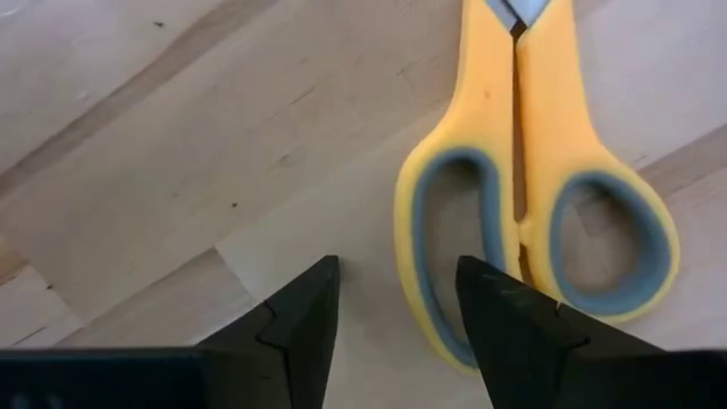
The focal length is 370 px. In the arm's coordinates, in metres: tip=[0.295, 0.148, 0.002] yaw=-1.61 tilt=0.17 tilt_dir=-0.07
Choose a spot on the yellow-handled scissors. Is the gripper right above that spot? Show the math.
Yellow-handled scissors: at (534, 216)
Spot straight below the gripper: (400, 271)
Error right in the image ≈ 0.031 m
Error up in the image ≈ 0.020 m
Image right, in the arm's axes = (cos(yaw), sin(yaw)) = (cos(-1.61), sin(-1.61)) = (-0.039, -0.999)
Image up, in the arm's axes = (-sin(yaw), cos(yaw)) = (0.999, -0.039)
Move = error right · image right + error up · image up = 0.031 · (-0.039, -0.999) + 0.020 · (0.999, -0.039) = (0.019, -0.032) m
New position = tip + move = (0.295, 0.148) + (0.019, -0.032) = (0.314, 0.116) m
Distance to move = √(0.019² + (-0.032)²) = 0.037 m
Lined up (within 0.02 m)? 0.037 ≥ 0.02, so no
